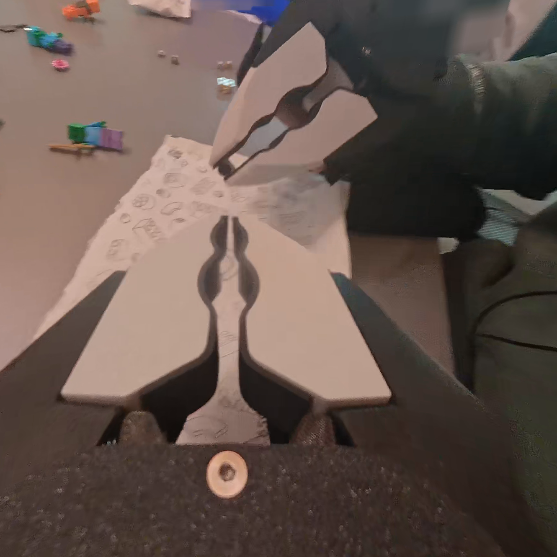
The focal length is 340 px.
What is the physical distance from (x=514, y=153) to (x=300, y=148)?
0.847 feet

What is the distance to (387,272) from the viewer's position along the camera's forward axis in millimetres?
273

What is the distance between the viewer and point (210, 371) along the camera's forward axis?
0.075 metres

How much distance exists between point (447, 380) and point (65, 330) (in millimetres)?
81

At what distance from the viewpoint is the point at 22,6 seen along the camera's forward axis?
1.141 ft

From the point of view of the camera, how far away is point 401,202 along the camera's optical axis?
0.976 ft

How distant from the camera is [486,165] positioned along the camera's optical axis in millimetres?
345

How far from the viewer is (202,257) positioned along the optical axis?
97mm

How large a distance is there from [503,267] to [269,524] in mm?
275

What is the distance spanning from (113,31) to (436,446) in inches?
20.21

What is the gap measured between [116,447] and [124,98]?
349 mm

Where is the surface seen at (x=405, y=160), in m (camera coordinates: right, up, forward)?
(0.122, 0.119, 0.341)

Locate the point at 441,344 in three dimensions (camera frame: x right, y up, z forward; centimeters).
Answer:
(10.6, -4.2, 25.0)

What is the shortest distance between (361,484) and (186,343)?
40mm

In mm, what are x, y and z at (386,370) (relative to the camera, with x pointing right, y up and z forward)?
(21, -18, 75)

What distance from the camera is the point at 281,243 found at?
108mm

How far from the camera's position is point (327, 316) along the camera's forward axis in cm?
8.5

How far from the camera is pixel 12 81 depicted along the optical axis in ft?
0.884
